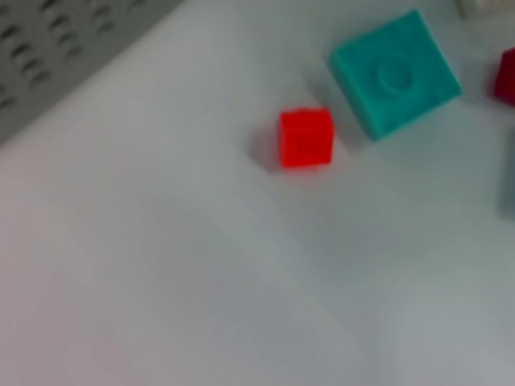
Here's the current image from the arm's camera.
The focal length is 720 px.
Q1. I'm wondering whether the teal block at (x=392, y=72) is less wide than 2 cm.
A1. No

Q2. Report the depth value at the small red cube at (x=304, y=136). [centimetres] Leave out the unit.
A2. 21.7

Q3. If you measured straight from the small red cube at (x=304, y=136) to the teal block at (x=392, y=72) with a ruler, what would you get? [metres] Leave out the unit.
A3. 0.037

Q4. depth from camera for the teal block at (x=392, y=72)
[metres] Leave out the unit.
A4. 0.230

